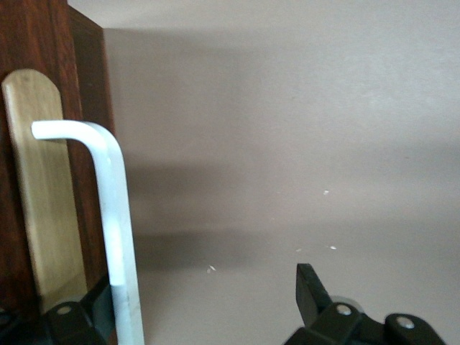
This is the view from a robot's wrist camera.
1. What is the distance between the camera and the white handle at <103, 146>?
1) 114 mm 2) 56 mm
1) 114 mm
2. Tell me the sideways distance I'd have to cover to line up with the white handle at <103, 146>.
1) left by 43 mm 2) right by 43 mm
1) left by 43 mm
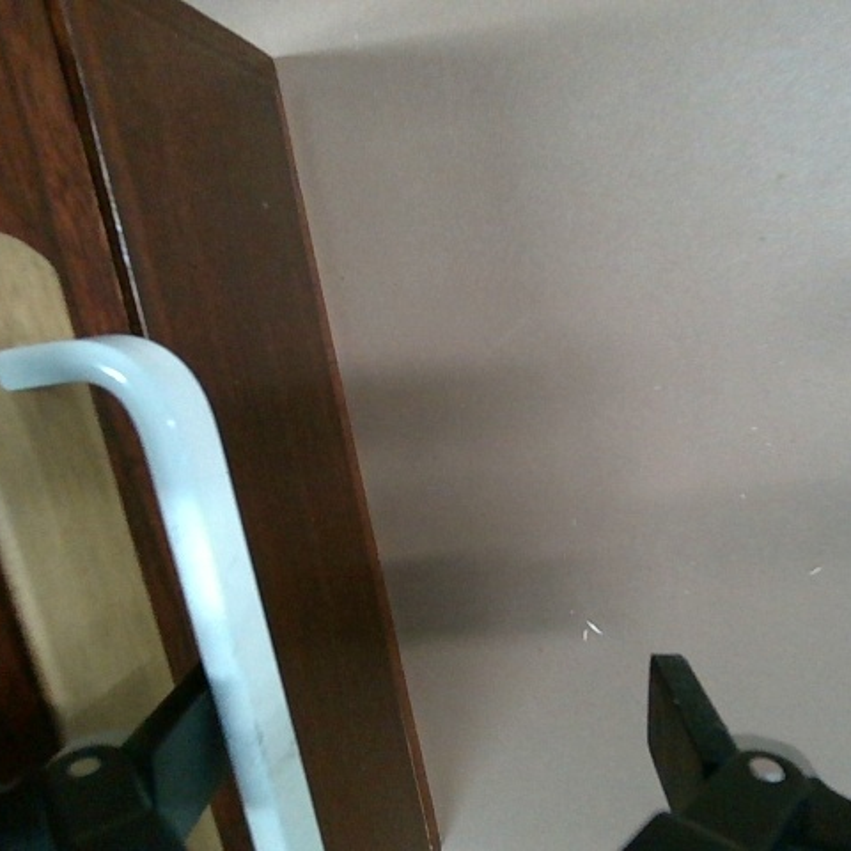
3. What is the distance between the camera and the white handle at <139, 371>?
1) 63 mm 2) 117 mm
2) 117 mm
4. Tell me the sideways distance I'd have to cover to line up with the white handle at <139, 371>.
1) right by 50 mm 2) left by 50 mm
2) left by 50 mm
